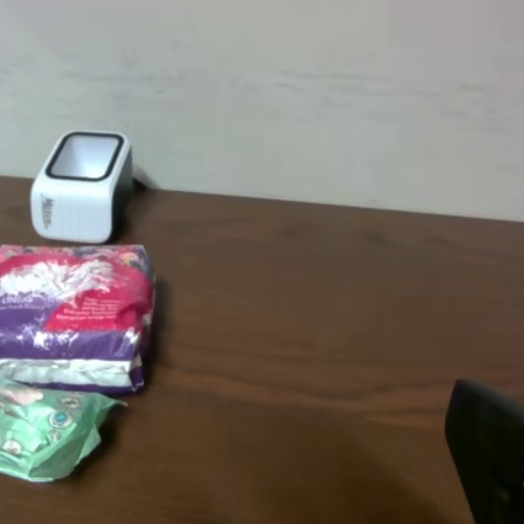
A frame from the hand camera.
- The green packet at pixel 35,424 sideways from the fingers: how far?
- left by 8.8 centimeters
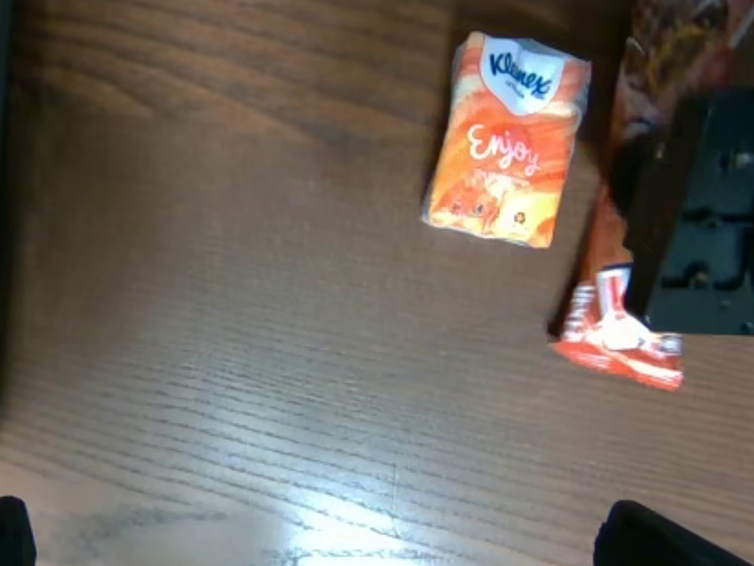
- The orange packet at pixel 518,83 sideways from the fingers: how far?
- right by 7.9 centimeters
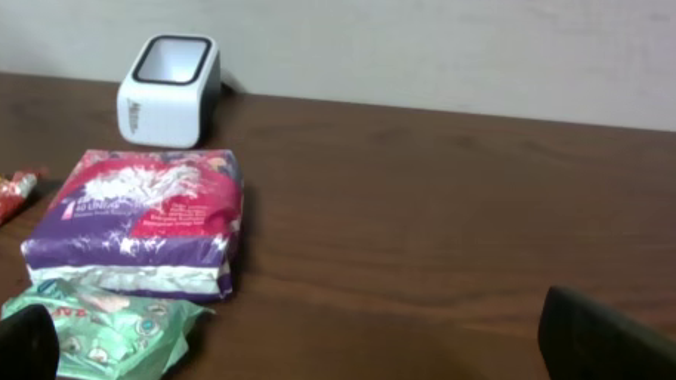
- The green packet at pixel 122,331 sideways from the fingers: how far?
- left by 8.8 centimeters
